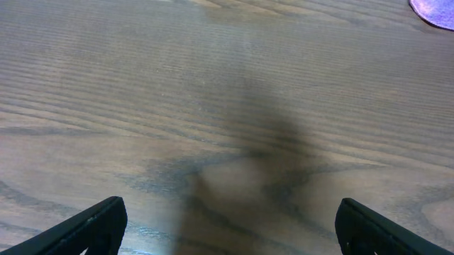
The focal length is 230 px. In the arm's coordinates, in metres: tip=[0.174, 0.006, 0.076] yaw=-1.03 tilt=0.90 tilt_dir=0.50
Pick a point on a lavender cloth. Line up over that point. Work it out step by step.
Lavender cloth: at (440, 18)
Spot straight below the gripper: (220, 222)
Offset right in the image ≈ 0.269 m
Offset up in the image ≈ 0.240 m
Image right, in the arm's axes = (cos(yaw), sin(yaw)) = (cos(-1.03), sin(-1.03)) = (0.515, -0.857)
Image up, in the arm's axes = (-sin(yaw), cos(yaw)) = (0.857, 0.515)
Move = offset right × image right + offset up × image up = 0.269 × (0.515, -0.857) + 0.240 × (0.857, 0.515) = (0.344, -0.107) m
Goal = tip + move = (0.174, 0.006) + (0.344, -0.107) = (0.518, -0.101) m
Distance to move = √(0.344² + (-0.107)²) = 0.360 m
Lined up already (within 0.02 m)? 0.360 ≥ 0.02, so no
